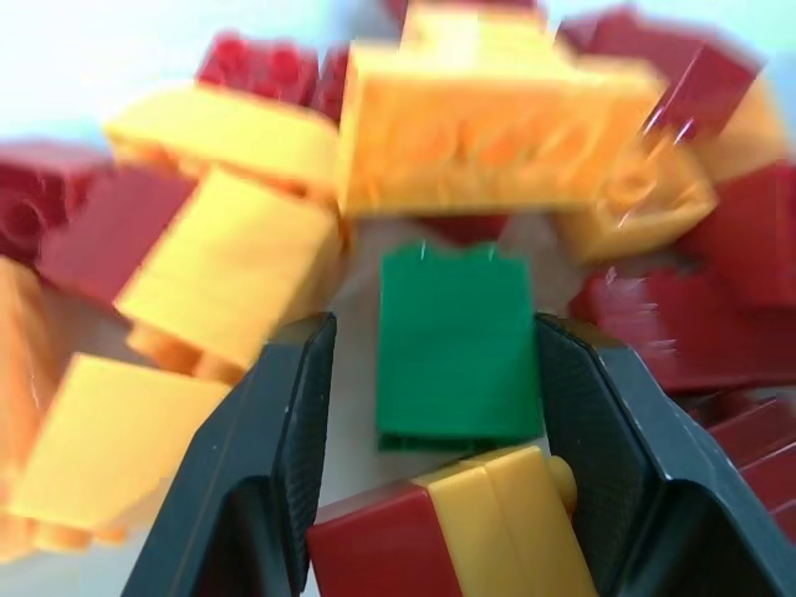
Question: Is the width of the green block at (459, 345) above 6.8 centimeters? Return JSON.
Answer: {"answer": false}

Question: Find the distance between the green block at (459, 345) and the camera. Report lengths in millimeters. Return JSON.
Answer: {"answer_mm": 99}

